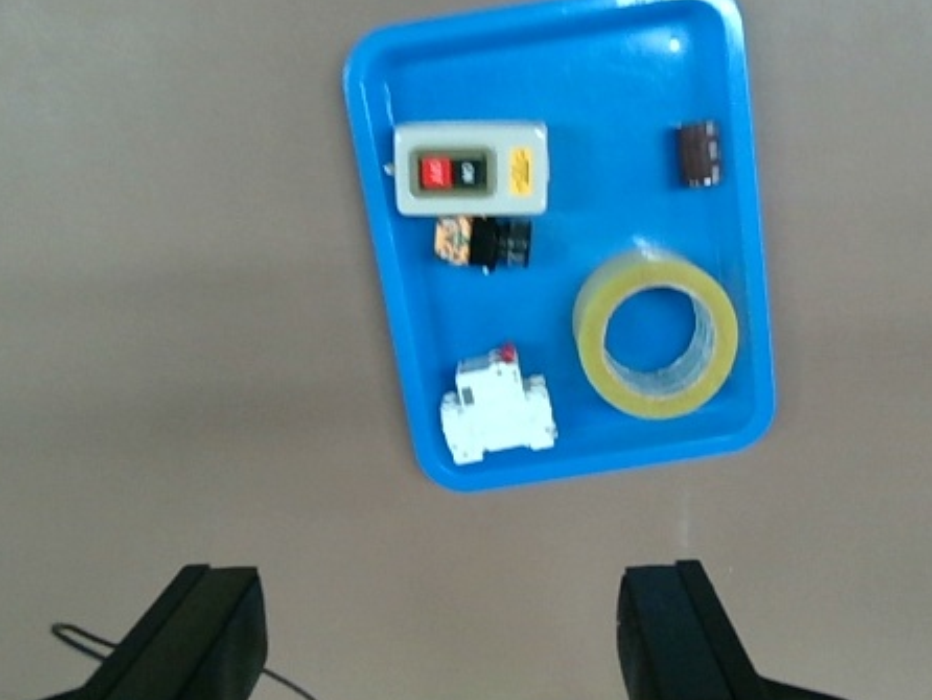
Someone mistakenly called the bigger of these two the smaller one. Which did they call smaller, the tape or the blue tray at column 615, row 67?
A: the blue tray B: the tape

A

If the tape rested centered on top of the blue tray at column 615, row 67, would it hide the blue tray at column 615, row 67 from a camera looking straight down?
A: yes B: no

B

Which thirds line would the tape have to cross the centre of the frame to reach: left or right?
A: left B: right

A

